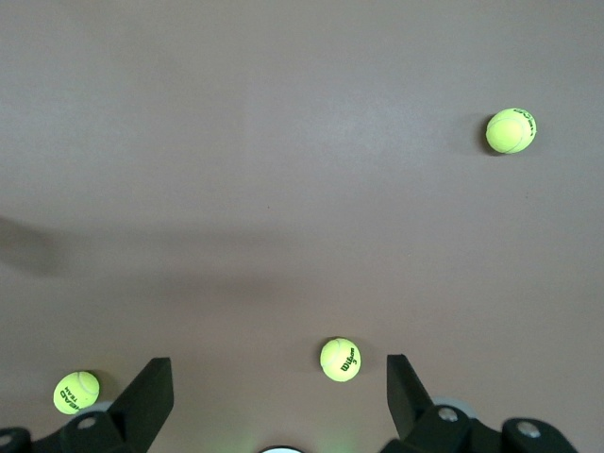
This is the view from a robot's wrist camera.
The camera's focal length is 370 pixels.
Estimate the distance from the camera to the surface at (x=524, y=386). [centimetres] No need to be exact.
=> 66 cm.
Find the distance between the surface at (x=8, y=283) and the camera. [centimetres] No need to be exact.
=> 63 cm.
Would you say the surface at (x=377, y=183) lies more than 30 cm from where the camera is? Yes or no?
=> Yes.
Tell me how far it is between the surface at (x=524, y=386) and the surface at (x=8, y=283). [centimetres] No need to be exact.
=> 94 cm.
distance from camera to the surface at (x=561, y=107) (centimetres)? No need to be exact.
=> 58 cm.
